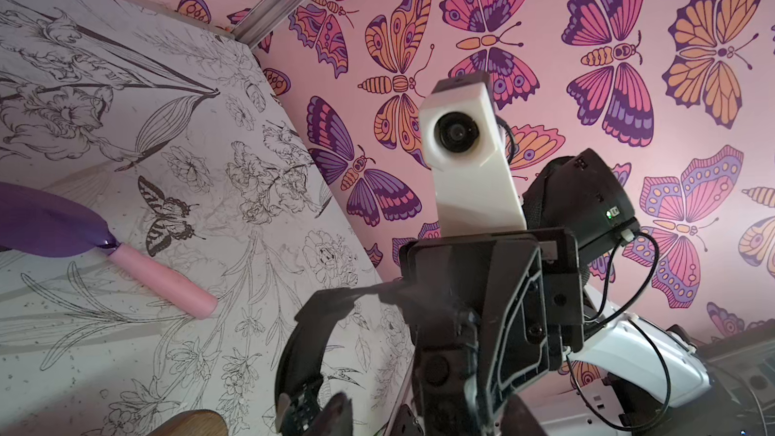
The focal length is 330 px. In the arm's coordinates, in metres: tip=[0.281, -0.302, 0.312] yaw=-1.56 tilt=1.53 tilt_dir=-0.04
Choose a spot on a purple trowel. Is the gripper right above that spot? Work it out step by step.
Purple trowel: pixel (77, 231)
Where the gripper would land: (425, 413)
Offset right in the image ≈ -0.124 m
Offset up in the image ≈ 0.177 m
Image right, in the arm's axes = (cos(yaw), sin(yaw)) = (cos(-1.56), sin(-1.56)) = (0.011, -1.000)
Image up, in the arm's axes = (-sin(yaw), cos(yaw)) = (1.000, 0.011)
Move = offset right × image right + offset up × image up = -0.124 × (0.011, -1.000) + 0.177 × (1.000, 0.011) = (0.176, 0.126) m
Target = tip + move = (0.281, -0.302) + (0.176, 0.126) = (0.457, -0.176) m
Length of the move = √(0.176² + 0.126²) = 0.216 m
Lined up (within 0.02 m)? 0.216 ≥ 0.02, so no
